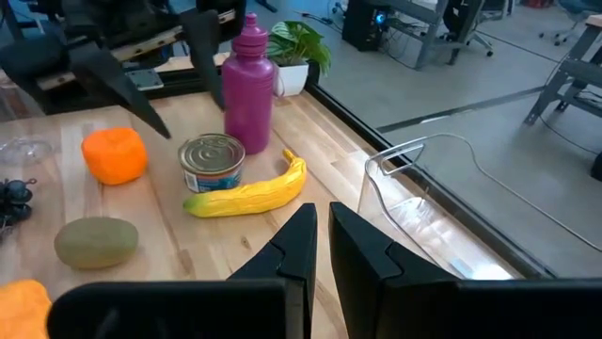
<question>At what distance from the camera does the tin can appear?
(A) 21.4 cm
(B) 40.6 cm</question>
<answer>B</answer>
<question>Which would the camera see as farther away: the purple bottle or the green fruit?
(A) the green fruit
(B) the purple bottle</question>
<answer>B</answer>
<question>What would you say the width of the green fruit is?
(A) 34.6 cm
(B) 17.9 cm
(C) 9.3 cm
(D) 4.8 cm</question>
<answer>D</answer>
